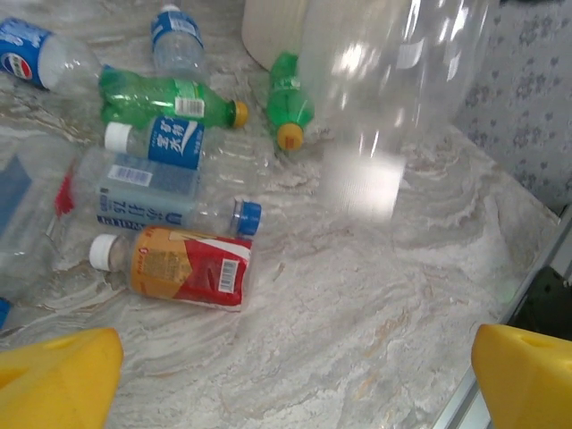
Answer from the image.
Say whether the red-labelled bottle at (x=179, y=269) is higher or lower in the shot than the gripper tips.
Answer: higher
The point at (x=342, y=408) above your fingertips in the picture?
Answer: no
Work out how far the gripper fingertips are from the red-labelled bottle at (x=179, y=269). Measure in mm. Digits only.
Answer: 192
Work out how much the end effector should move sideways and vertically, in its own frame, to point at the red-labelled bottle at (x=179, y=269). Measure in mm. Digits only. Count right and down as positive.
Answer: [-87, 79]
